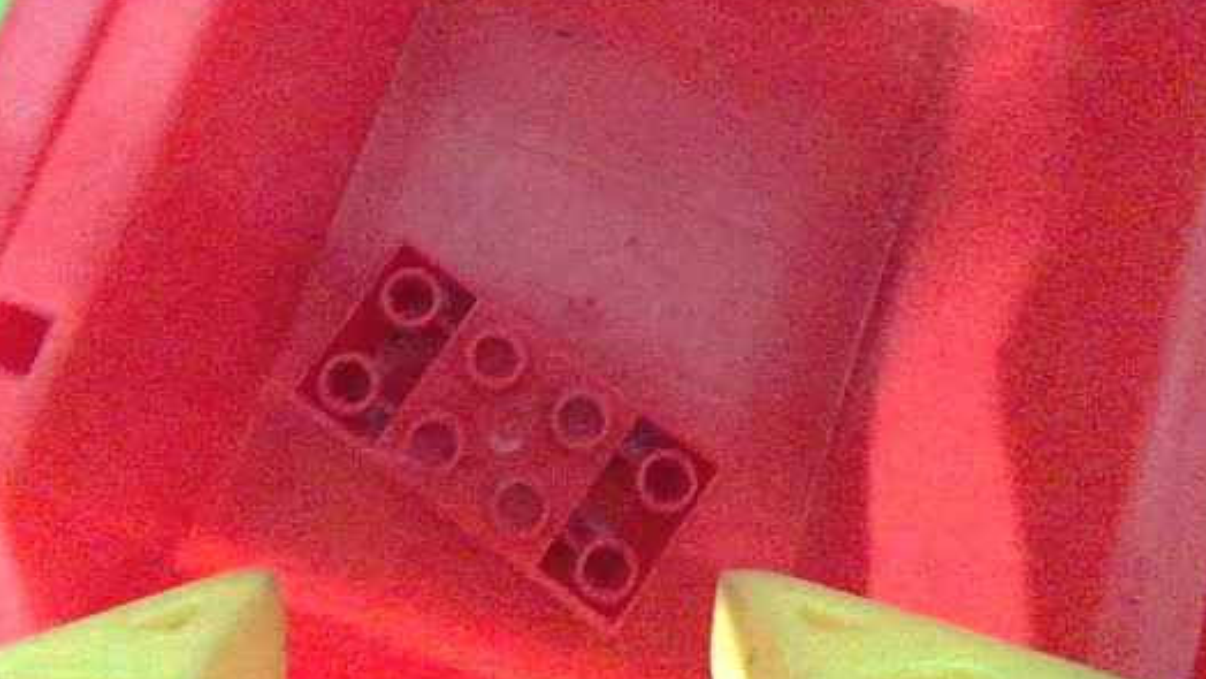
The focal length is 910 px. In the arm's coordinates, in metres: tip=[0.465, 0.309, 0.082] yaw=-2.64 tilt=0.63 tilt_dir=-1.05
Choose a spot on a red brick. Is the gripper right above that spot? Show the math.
Red brick: pixel (500, 447)
Where the gripper would land: (502, 559)
Offset right in the picture ~ -0.001 m
Offset up in the picture ~ 0.017 m
Picture right, in the arm's axes = (cos(yaw), sin(yaw)) = (cos(-2.64), sin(-2.64)) = (-0.877, -0.481)
Picture up, in the arm's axes = (-sin(yaw), cos(yaw)) = (0.481, -0.877)
Move = offset right * picture right + offset up * picture up = -0.001 * (-0.877, -0.481) + 0.017 * (0.481, -0.877) = (0.009, -0.014) m
Target = tip + move = (0.465, 0.309) + (0.009, -0.014) = (0.474, 0.295) m
Length of the move = sqrt(0.009**2 + (-0.014)**2) = 0.017 m
Lined up (within 0.02 m)? 0.017 < 0.02, so yes
